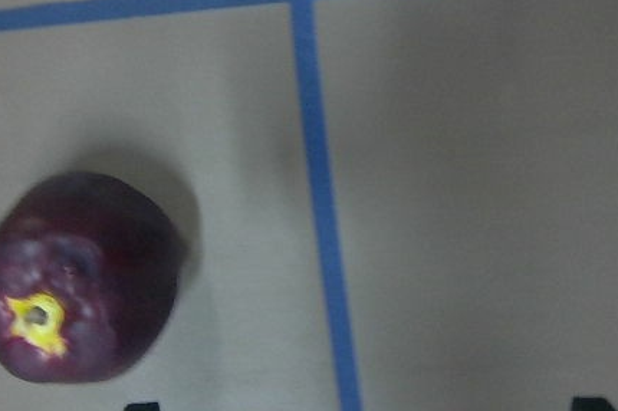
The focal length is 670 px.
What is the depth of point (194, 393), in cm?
30.2
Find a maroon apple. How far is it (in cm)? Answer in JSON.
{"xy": [74, 280], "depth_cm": 23.4}
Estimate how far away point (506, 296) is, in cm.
29.6
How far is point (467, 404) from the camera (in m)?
0.30
